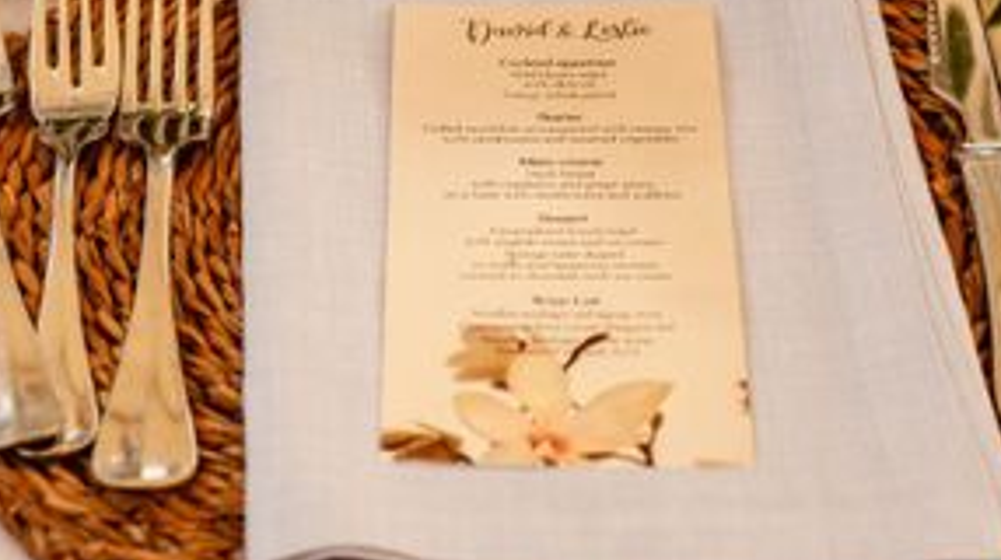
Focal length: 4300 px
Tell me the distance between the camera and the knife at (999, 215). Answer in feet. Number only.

4.1

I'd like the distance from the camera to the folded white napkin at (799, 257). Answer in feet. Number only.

4.1

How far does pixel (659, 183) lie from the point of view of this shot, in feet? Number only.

4.2

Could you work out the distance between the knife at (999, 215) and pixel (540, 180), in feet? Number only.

0.4

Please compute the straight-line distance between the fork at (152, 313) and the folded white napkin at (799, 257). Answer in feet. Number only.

0.6

